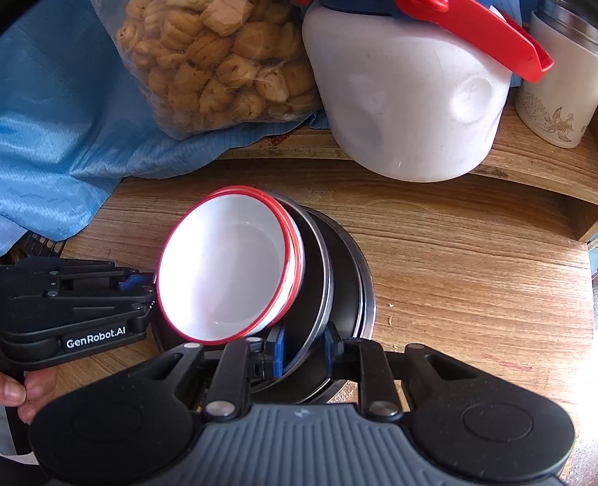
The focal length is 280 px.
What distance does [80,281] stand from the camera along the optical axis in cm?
14.7

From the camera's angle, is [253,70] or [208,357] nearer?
[208,357]

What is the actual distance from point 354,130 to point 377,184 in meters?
0.110

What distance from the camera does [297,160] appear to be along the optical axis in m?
0.281

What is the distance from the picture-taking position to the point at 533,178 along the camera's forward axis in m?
0.134

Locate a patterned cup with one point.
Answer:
[558,81]

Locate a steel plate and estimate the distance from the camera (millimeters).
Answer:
(359, 276), 167 millimeters

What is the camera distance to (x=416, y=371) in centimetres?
7.1

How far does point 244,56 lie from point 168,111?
9.1cm

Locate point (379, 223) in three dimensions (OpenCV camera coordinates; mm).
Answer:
(66, -16, 222)

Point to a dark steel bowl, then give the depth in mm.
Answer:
[317,284], 132 mm

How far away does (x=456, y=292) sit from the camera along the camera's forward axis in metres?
0.178

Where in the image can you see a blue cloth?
(46,123)

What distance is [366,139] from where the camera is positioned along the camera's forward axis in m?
0.136

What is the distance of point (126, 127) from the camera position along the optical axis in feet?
0.967

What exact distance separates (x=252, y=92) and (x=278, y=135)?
44mm

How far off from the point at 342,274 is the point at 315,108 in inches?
4.81

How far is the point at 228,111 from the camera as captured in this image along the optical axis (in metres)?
0.186

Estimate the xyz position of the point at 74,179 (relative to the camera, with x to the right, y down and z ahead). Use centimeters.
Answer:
(-38.2, -11.5, 35.3)

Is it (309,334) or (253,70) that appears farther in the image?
(253,70)
